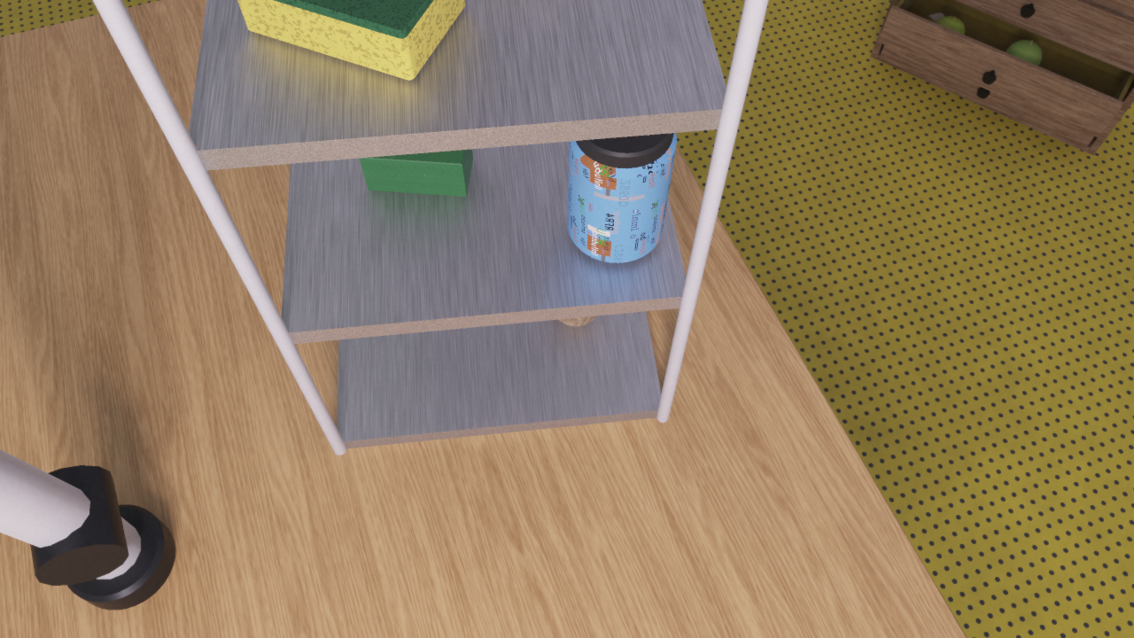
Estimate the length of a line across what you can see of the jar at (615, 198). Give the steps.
Actual span ≈ 7.1 cm
Edges: (568, 198), (667, 198)
Span in pixels = 667 − 568 = 99 px
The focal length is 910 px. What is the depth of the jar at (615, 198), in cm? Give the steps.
Distance = focal length × actual span ÷ span in pixels = 910 × 7.1 ÷ 99 = 65.3 cm
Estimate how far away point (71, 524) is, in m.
0.67
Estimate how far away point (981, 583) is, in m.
1.53
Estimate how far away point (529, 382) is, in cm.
87.1
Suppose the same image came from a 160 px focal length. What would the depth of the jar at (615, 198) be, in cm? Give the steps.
Distance = focal length × actual span ÷ span in pixels = 160 × 7.1 ÷ 99 = 11.5 cm
